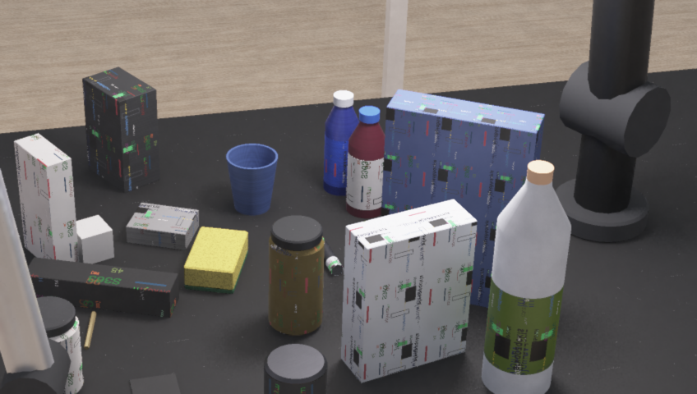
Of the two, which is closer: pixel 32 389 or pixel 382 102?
pixel 32 389

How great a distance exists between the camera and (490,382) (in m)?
1.776

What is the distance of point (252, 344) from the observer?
1.848 m

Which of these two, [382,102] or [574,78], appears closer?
[574,78]

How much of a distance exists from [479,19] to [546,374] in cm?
277.1

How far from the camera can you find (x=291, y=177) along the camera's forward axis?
2220 mm

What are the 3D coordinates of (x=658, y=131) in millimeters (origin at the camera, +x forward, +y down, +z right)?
(2043, -94, 448)

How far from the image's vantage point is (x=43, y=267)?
6.273 feet

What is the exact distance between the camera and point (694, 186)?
223.6 cm

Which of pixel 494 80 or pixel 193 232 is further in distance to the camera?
pixel 494 80

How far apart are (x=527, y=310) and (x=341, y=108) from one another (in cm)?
54.5

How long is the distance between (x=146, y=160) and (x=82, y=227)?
0.212m

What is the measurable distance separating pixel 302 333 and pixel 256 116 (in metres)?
0.627

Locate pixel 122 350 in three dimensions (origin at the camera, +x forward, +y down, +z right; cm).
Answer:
(182.8, 19.9, -29.1)

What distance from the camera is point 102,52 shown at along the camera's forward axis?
13.556 feet

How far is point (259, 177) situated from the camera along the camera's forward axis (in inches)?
81.84

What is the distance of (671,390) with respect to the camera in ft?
5.887
